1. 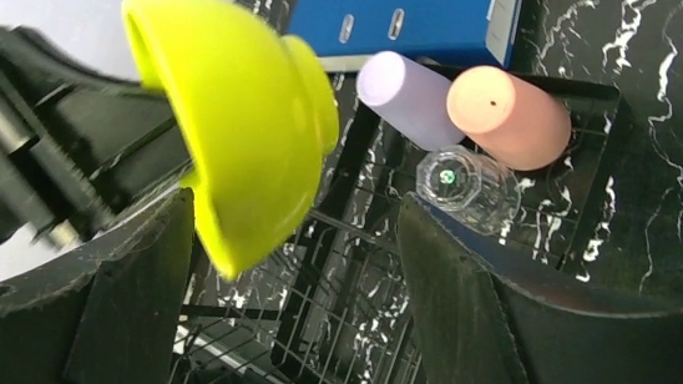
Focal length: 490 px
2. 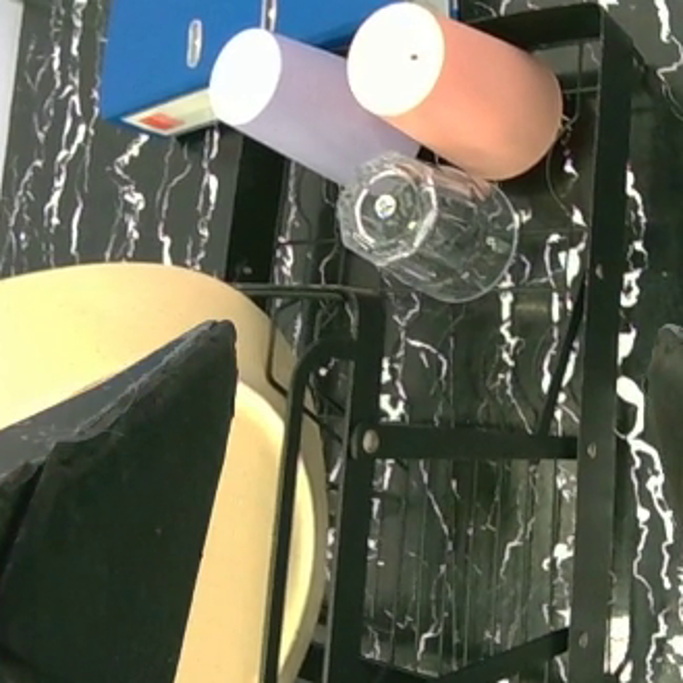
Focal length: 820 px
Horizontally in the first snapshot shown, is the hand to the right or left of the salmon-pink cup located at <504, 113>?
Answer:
left
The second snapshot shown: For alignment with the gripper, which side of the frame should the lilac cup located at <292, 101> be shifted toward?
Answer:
right
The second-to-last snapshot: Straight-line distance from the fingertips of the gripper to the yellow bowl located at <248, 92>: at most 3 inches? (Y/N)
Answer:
Y
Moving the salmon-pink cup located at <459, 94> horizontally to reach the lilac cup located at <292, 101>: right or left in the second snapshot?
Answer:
left
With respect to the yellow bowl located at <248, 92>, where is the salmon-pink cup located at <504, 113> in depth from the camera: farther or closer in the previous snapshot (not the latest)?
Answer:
farther
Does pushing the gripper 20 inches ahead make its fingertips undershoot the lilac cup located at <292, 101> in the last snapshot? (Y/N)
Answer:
N
